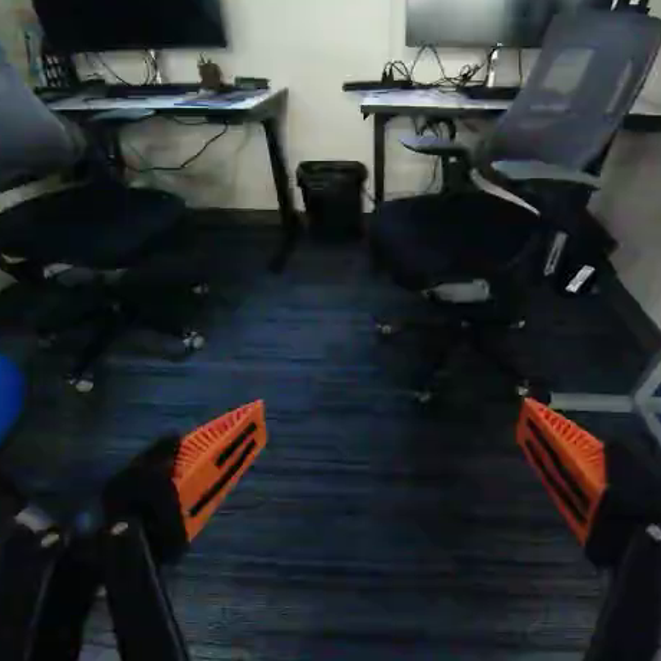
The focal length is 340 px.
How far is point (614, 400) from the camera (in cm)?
111.9
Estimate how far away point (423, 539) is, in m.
0.887
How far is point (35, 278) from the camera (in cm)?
105.7
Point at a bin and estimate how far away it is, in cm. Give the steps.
Position in the image: (331, 199)
Endpoints: (303, 201), (362, 201)
Size in the image = 362 - 303 = 59 px
True size ≈ 33.9 cm
Depth = focal length * true size / size in the image = 340 * 33.9 / 59 = 195.4 cm
